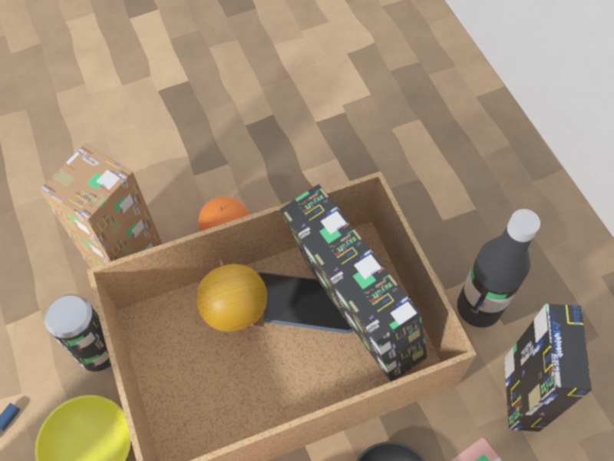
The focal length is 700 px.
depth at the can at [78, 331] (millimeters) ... 782
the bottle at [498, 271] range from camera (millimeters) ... 789
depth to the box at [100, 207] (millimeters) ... 780
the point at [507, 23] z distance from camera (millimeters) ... 2148
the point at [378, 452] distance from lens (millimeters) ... 830
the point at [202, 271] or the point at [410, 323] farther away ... point at [202, 271]
